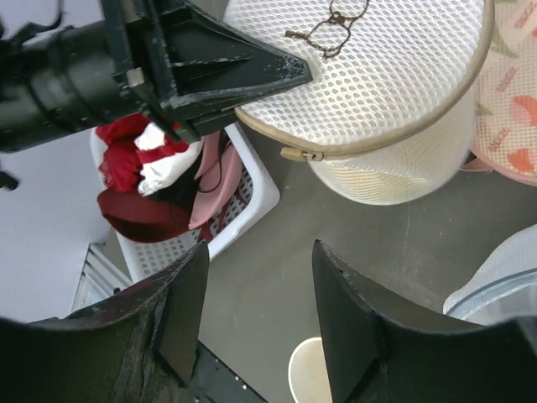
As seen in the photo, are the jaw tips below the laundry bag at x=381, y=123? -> yes
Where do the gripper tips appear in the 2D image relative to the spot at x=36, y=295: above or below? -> above
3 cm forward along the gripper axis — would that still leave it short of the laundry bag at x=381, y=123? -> yes
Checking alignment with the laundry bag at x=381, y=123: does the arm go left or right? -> right
